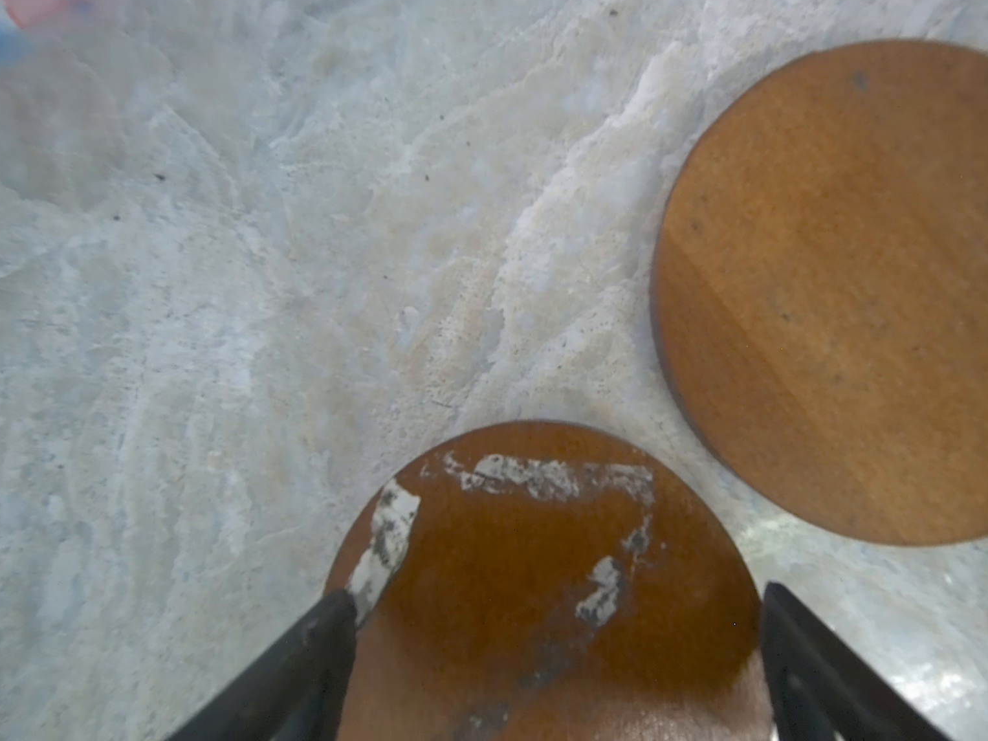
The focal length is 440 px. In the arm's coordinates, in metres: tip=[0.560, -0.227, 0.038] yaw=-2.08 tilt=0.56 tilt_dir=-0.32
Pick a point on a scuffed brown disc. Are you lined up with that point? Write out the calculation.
Scuffed brown disc: at (911, 316)
Spot straight below the gripper: (550, 598)
Offset right in the image ≈ 0.084 m
Offset up in the image ≈ 0.061 m
Image right, in the arm's axes = (cos(yaw), sin(yaw)) = (cos(-2.08), sin(-2.08)) = (-0.487, -0.873)
Image up, in the arm's axes = (-sin(yaw), cos(yaw)) = (0.873, -0.487)
Move = offset right × image right + offset up × image up = 0.084 × (-0.487, -0.873) + 0.061 × (0.873, -0.487) = (0.012, -0.103) m
New position = tip + move = (0.560, -0.227) + (0.012, -0.103) = (0.572, -0.330) m
Distance to move = √(0.012² + (-0.103)²) = 0.104 m
Lined up (within 0.02 m)? 0.104 ≥ 0.02, so no
